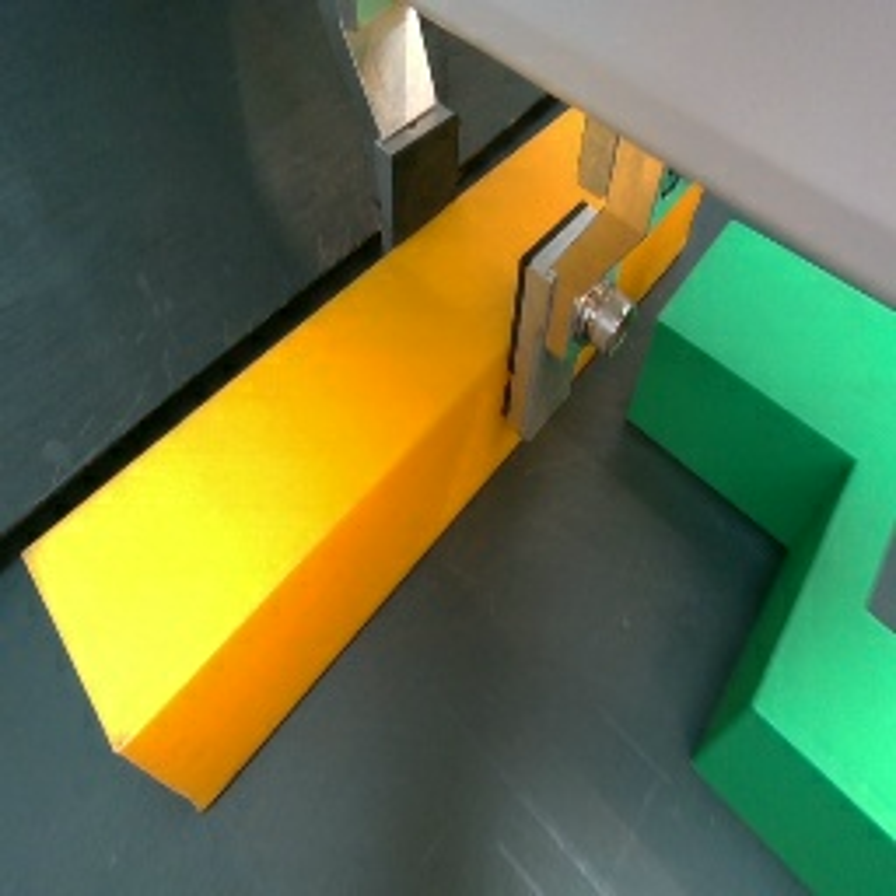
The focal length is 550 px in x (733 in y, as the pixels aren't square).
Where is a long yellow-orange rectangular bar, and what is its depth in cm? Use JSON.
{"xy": [201, 593], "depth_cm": 9.3}
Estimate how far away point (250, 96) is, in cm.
16.5
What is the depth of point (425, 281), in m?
0.13
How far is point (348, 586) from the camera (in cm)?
11.5
